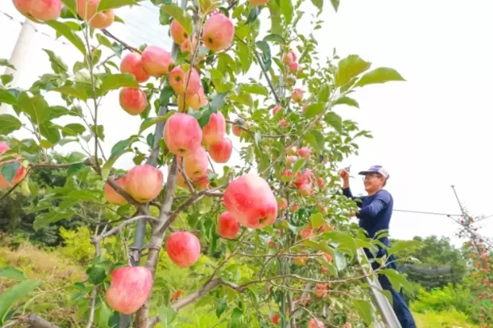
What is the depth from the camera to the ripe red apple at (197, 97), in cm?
68.2
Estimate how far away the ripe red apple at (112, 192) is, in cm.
69.7
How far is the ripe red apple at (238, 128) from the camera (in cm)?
117.1
